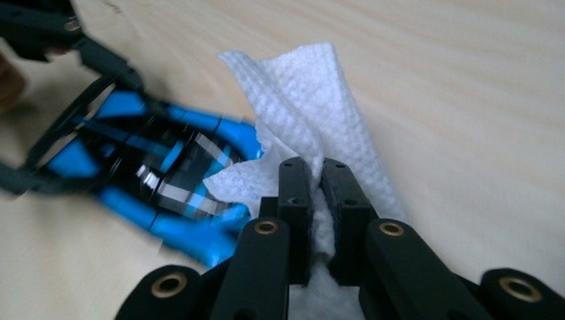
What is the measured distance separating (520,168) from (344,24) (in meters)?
0.129

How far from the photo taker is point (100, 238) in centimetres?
15.1

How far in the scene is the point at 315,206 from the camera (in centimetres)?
8.7

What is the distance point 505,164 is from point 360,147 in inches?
2.56

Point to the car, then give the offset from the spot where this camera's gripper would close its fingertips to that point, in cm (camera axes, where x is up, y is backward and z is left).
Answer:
(165,175), offset (0.0, -1.4, 6.0)

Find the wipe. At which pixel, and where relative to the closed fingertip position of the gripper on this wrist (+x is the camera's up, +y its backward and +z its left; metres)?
[313,100], offset (0.031, -0.006, -0.004)

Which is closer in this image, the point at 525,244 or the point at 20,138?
the point at 525,244

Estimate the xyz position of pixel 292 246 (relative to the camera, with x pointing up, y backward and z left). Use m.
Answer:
(-0.022, -0.074, -0.003)

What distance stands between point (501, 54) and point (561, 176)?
0.071 meters

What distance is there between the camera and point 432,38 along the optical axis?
16.4 cm

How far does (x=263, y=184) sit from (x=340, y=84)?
0.171 ft

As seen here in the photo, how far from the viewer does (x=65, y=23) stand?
15.5cm

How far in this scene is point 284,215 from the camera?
72 mm

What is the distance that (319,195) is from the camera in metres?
0.091

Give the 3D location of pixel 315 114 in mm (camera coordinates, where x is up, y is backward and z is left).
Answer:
(19, -118, -13)

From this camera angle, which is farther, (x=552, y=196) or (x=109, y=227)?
(x=109, y=227)

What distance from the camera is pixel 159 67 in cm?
21.5

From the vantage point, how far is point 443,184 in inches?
4.82
